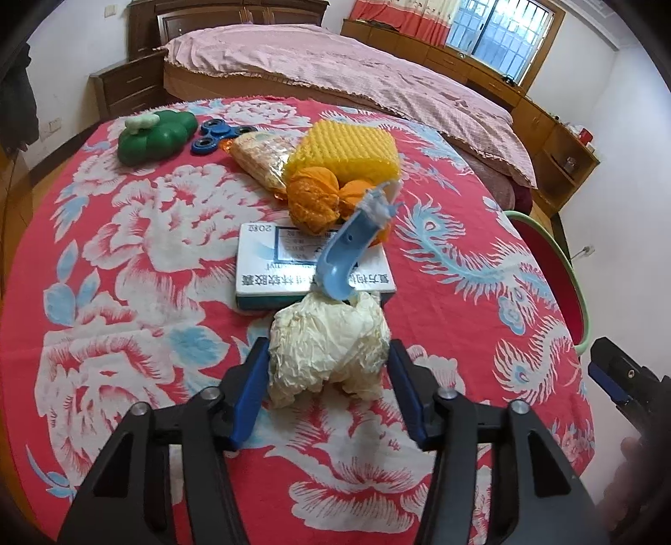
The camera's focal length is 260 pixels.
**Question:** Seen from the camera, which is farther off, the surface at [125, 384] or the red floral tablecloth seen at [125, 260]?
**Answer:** the red floral tablecloth seen at [125, 260]

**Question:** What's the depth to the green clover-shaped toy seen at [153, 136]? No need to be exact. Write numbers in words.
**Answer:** seventeen centimetres

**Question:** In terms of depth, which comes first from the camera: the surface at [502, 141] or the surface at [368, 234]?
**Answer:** the surface at [368, 234]

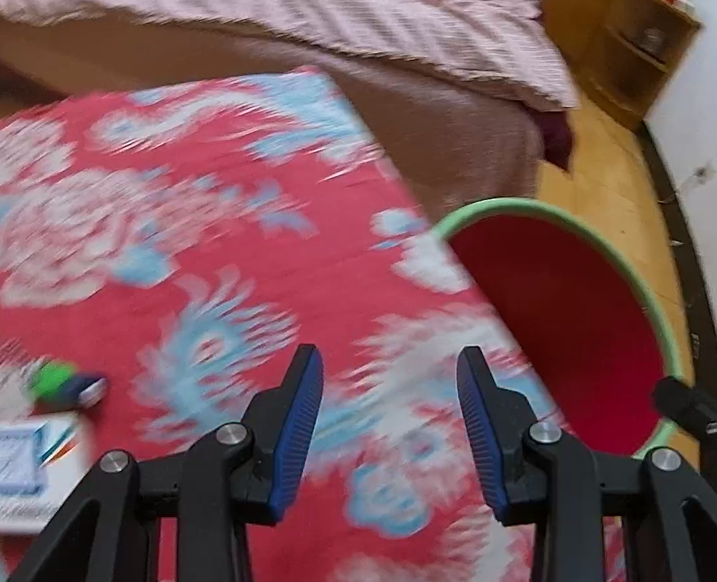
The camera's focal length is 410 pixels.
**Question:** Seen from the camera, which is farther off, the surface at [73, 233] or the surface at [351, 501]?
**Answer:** the surface at [73, 233]

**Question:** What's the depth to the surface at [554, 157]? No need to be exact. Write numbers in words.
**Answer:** seventy centimetres

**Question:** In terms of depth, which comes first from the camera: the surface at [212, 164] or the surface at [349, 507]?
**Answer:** the surface at [349, 507]

